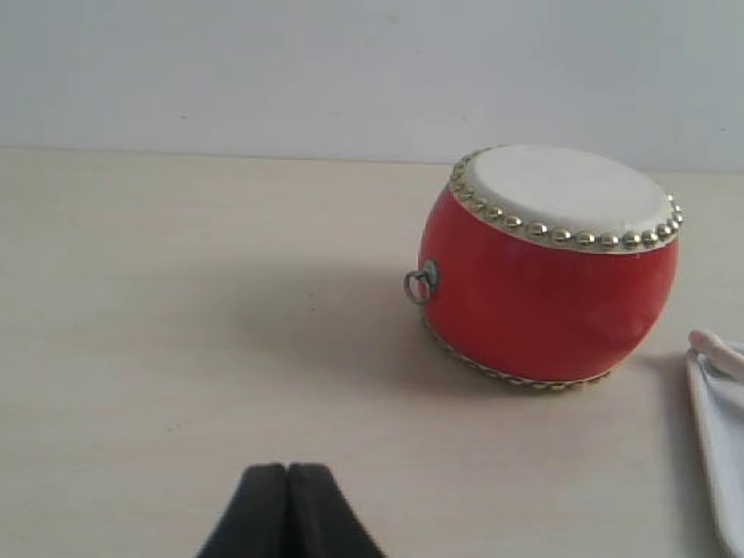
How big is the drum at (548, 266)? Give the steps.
Physical size ≈ 13.4 cm
Endpoints: (427, 219), (662, 311)
Size in pixels = √((662 - 427)² + (311 - 219)²) = 252 px
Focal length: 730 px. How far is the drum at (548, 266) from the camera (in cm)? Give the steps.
Depth = focal length × physical size / size in pixels = 730 × 13.4 / 252 = 38.8 cm
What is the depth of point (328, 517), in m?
0.096
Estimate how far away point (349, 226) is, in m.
0.569
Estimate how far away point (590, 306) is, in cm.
37.3
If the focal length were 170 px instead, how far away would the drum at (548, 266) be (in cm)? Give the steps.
Depth = focal length × physical size / size in pixels = 170 × 13.4 / 252 = 9.0 cm
